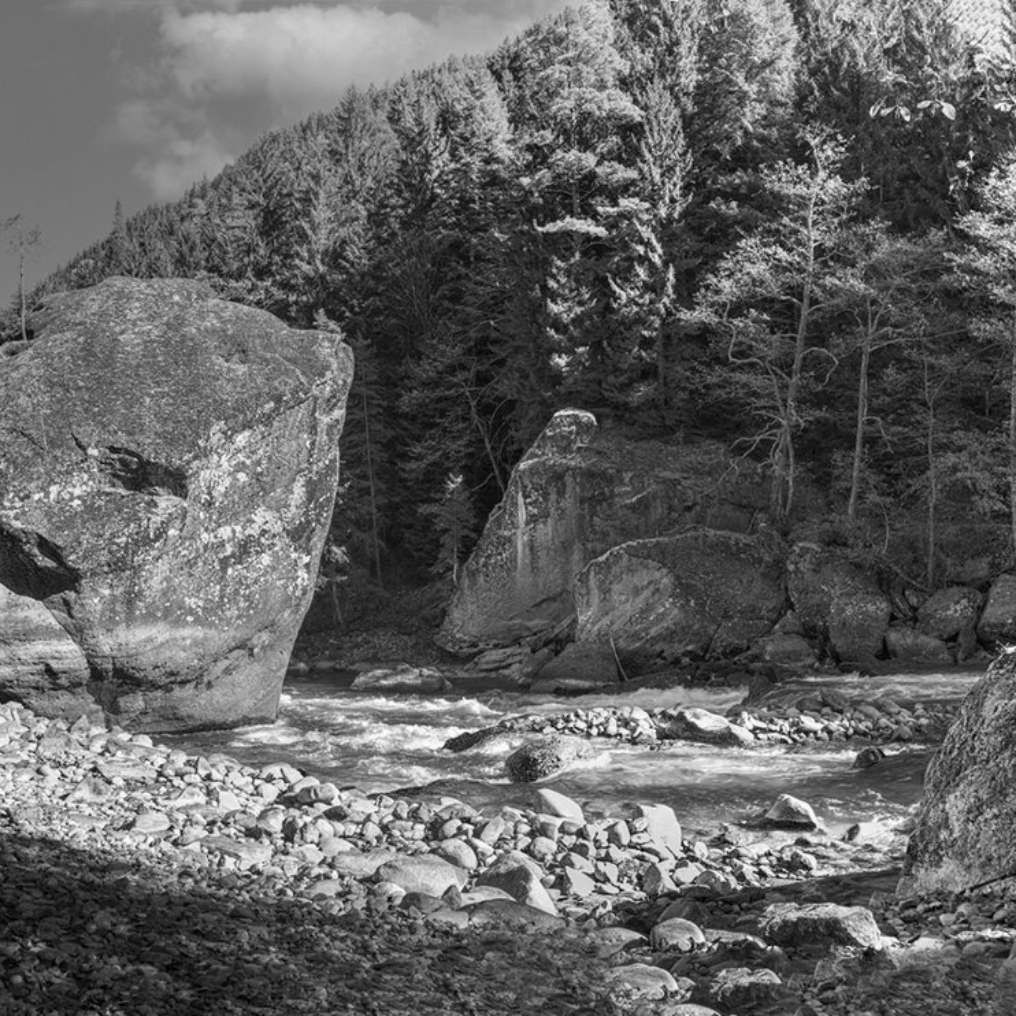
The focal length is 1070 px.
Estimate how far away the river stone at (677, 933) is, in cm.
547.3
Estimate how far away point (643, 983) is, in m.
4.664
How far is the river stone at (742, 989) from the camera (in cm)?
449.6
